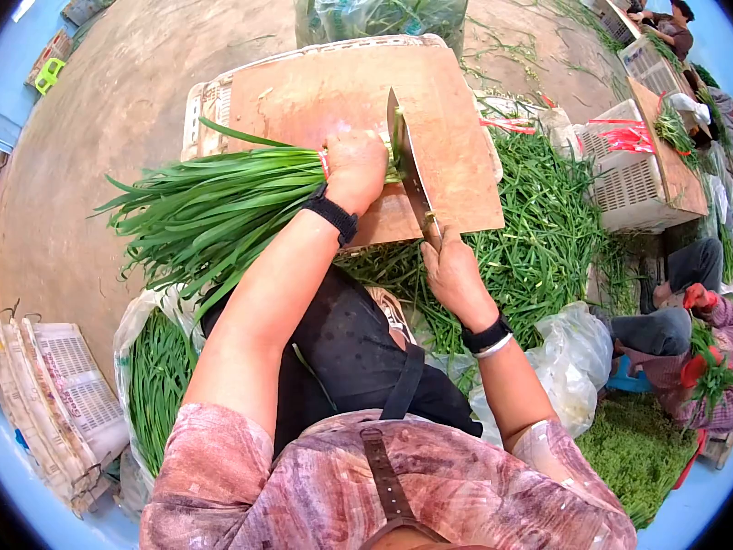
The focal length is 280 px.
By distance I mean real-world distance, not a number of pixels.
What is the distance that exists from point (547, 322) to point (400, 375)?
21.42 inches

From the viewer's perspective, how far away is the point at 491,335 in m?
0.29

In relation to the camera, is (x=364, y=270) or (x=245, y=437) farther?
(x=364, y=270)

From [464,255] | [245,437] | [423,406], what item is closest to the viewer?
[245,437]

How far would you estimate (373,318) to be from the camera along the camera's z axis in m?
0.42

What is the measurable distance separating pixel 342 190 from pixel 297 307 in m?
0.13

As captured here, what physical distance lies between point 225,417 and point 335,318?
0.23 meters

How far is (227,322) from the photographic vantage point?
0.21 metres

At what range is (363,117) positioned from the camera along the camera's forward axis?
0.41 m

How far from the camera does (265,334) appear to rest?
222mm

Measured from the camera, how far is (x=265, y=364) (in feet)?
0.73

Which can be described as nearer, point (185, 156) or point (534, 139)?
point (185, 156)

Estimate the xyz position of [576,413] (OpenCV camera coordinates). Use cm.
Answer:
(54.5, 37.5, 51.7)

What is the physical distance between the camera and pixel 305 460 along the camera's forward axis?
201 mm

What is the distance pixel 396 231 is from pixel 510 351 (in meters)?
0.24

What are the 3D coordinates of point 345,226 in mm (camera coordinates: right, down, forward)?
(-21, -50, 287)

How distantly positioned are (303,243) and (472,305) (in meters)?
0.19

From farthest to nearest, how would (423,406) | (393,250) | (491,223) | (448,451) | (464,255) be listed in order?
1. (393,250)
2. (491,223)
3. (423,406)
4. (464,255)
5. (448,451)

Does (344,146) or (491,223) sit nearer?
(344,146)

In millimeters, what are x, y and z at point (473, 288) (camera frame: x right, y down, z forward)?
(121, 16, 303)

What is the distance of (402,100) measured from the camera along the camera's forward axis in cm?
41.9

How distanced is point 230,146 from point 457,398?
571mm

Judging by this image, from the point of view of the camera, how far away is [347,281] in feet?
1.45
